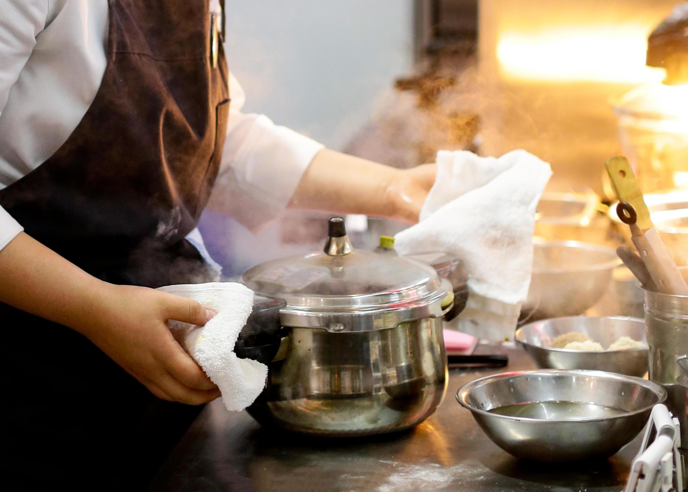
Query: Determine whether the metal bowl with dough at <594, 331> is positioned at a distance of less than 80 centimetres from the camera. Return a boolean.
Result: false
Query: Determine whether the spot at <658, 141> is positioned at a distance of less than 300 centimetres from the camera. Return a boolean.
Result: true
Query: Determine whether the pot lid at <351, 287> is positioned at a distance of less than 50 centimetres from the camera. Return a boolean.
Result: false
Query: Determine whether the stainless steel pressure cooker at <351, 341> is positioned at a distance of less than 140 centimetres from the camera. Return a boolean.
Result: true
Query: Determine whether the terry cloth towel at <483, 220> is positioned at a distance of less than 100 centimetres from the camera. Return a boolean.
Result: false
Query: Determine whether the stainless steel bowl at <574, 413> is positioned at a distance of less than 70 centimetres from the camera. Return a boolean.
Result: false
